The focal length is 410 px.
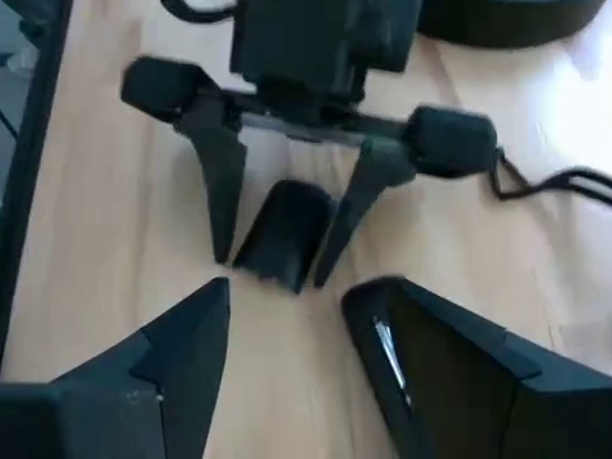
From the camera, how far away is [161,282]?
0.764 feet

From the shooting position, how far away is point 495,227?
0.832ft

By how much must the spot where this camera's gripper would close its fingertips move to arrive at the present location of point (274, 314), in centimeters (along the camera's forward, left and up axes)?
(11.6, 2.1, -2.7)

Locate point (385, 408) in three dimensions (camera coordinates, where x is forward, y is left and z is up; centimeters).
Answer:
(19.4, -3.7, -8.3)

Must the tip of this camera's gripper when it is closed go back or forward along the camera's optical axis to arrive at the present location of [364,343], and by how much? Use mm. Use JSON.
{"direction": "forward", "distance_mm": 98}

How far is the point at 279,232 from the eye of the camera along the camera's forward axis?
9.36 inches

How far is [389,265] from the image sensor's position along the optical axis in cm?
24.1

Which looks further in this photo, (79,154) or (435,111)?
(79,154)

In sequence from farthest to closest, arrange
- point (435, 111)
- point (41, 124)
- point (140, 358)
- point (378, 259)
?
point (41, 124)
point (378, 259)
point (435, 111)
point (140, 358)

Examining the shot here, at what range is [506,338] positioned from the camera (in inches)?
2.92

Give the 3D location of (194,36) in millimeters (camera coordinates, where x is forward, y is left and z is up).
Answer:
(327, 90, 155)

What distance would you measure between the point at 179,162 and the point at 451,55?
8.67 inches

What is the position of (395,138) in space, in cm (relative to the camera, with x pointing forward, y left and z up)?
(22.3, -4.7, 4.8)

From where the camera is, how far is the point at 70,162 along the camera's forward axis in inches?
10.67

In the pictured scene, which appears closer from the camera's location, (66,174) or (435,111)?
(435,111)

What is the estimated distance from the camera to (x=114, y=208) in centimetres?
25.6

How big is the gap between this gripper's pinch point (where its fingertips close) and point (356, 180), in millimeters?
113

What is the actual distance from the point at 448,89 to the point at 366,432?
237 millimetres

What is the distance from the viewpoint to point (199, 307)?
0.275 ft

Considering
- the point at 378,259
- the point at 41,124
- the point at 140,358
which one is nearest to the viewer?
the point at 140,358

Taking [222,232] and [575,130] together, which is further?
[575,130]

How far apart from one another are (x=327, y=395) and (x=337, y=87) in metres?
0.14

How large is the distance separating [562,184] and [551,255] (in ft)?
0.15

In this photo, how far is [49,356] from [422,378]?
206 millimetres

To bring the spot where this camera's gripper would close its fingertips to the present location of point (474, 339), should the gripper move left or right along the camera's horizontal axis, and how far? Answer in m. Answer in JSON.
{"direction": "right", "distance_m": 0.025}

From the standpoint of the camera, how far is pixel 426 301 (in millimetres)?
92
